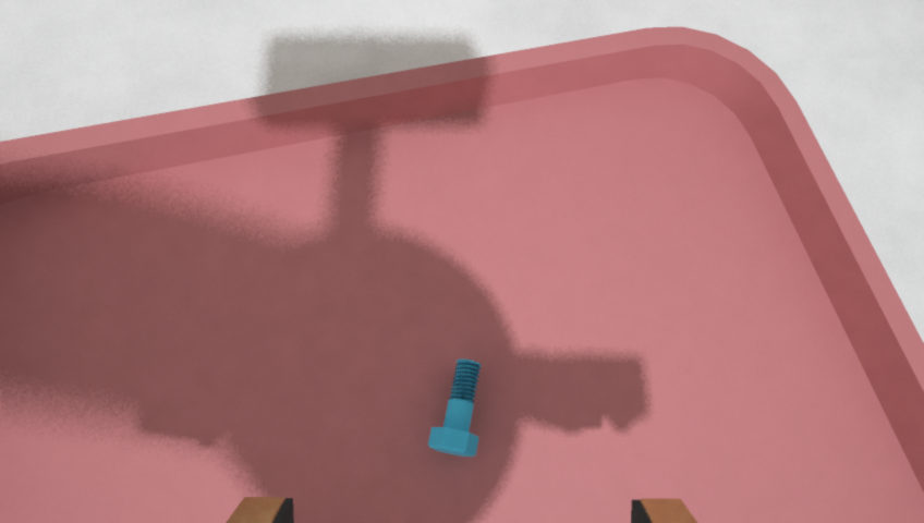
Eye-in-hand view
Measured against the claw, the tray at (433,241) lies left.
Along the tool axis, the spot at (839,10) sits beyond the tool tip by 157 mm.
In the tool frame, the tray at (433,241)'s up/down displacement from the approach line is 53 mm up.
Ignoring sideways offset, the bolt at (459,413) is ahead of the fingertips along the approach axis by 47 mm.
